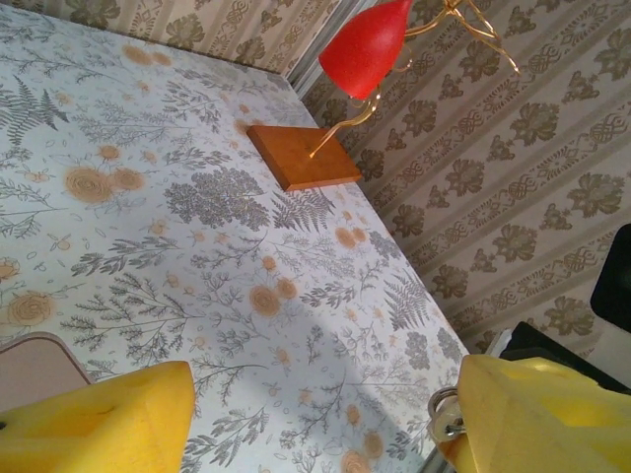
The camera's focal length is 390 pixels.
Input: Depth reading at the spot at [401, 92]?
Output: Roughly 72.8 cm from the viewpoint.
Input: More than 54 cm between the camera and the spot at [225, 339]?
Output: no
Input: Tell me the distance from the viewpoint to the spot at [246, 250].
Output: The depth is 47.3 cm.
Input: What is the true 3D distance from the spot at [286, 332] to the spot at [328, 438]?
Output: About 11.8 cm.
Input: Is the spot at [155, 402] nearer to the point the photo was taken from than the spot at [328, 438]?
Output: yes
Input: please estimate depth for the spot at [551, 113]
Output: That's 58.4 cm.
Input: Find the depth of the spot at [286, 332].
Output: 43.9 cm or so.
Input: The spot at [401, 92] is how far from the spot at [155, 402]?
Output: I'd say 74.6 cm.
